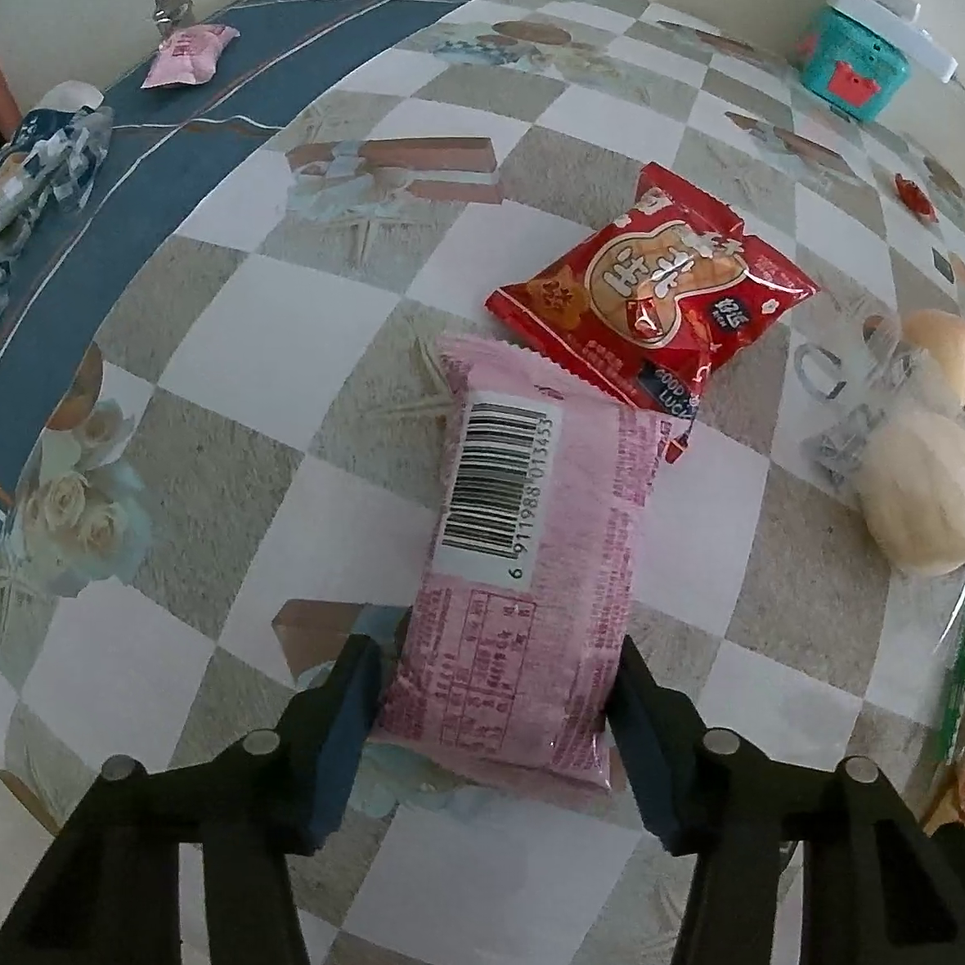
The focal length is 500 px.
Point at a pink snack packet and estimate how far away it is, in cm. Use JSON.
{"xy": [503, 680], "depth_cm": 9.5}
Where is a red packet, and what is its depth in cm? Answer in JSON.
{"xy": [671, 289], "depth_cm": 12.3}
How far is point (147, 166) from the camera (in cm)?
17.1
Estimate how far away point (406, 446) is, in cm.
14.1
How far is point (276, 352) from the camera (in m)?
0.146
